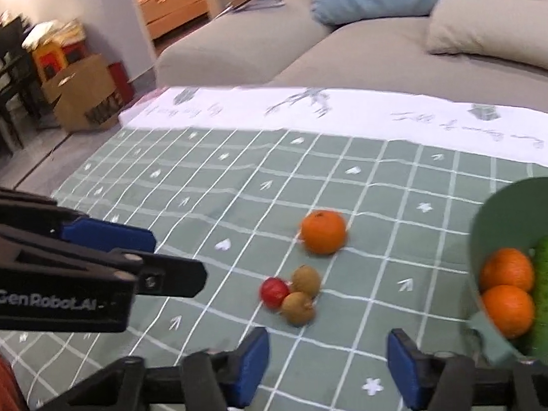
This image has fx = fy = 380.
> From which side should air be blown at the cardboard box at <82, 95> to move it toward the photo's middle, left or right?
left
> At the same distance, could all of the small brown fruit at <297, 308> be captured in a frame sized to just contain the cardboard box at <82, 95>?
yes
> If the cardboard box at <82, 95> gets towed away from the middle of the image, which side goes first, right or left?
left
